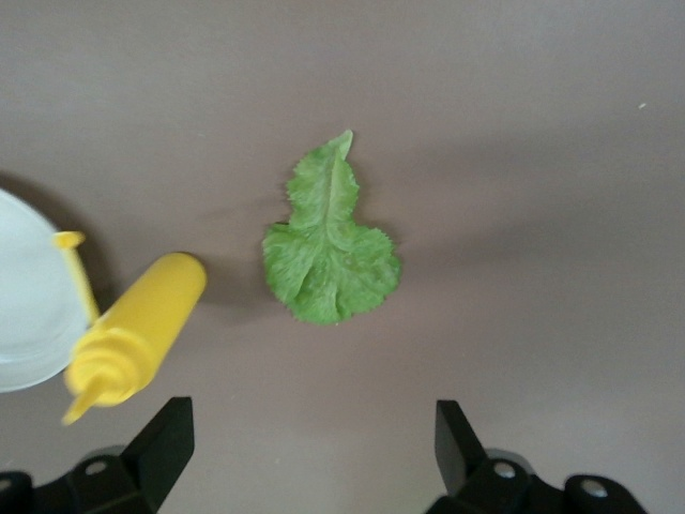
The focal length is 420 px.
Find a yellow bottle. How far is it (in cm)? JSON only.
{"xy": [118, 358], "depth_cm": 22.9}
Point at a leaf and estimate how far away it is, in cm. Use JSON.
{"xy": [334, 268], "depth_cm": 35.7}
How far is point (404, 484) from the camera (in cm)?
47.6
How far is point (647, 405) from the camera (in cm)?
45.5
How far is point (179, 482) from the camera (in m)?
0.457
